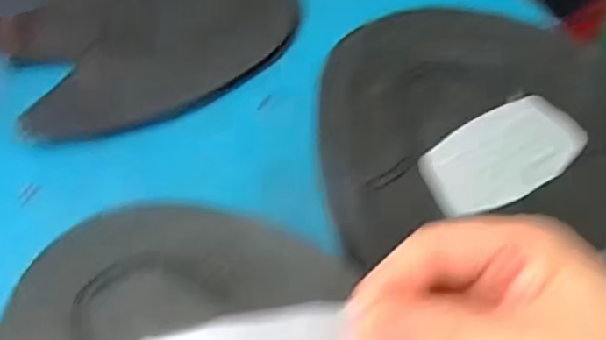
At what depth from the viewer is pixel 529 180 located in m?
0.33

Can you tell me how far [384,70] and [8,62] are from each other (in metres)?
0.23

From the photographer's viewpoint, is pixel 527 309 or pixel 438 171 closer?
pixel 527 309

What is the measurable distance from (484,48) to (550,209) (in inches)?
4.71

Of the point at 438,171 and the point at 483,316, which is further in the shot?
the point at 438,171

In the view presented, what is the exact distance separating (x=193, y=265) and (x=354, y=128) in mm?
120

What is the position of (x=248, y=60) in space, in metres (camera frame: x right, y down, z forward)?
(-0.035, -0.071, 0.387)

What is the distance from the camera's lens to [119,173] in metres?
0.36

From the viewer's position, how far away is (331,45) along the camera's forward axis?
39.5 centimetres

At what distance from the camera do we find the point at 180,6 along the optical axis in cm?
39.7

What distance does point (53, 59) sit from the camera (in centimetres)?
38.5

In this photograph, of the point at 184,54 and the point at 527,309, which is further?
the point at 184,54

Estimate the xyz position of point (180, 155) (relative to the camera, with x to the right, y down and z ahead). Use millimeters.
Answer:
(-73, -9, 360)

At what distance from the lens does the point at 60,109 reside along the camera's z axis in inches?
14.51

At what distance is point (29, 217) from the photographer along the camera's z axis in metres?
0.34

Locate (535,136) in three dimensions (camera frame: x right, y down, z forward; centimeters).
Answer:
(13.3, -1.9, 33.9)

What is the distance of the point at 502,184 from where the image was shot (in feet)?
1.07

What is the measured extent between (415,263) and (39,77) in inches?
11.11

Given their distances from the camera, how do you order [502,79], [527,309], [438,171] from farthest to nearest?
1. [502,79]
2. [438,171]
3. [527,309]

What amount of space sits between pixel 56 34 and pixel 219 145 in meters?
0.13

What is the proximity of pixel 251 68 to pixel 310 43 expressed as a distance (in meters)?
0.04

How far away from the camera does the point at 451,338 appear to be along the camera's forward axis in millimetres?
184

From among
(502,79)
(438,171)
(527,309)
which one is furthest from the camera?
(502,79)
